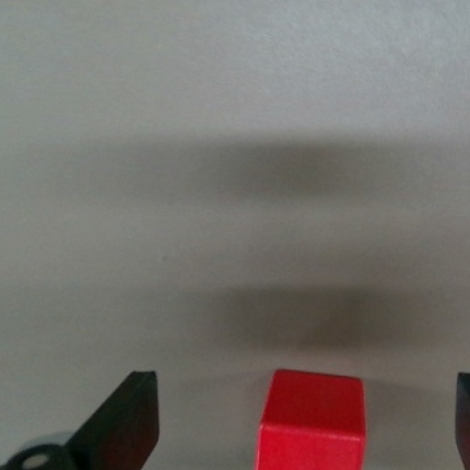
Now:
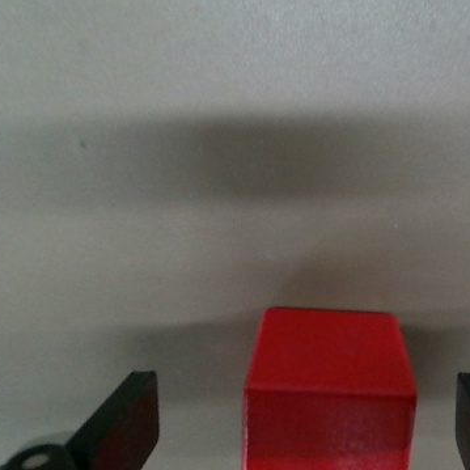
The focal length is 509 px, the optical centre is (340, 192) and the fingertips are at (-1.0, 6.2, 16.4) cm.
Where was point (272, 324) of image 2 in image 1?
[279, 381]
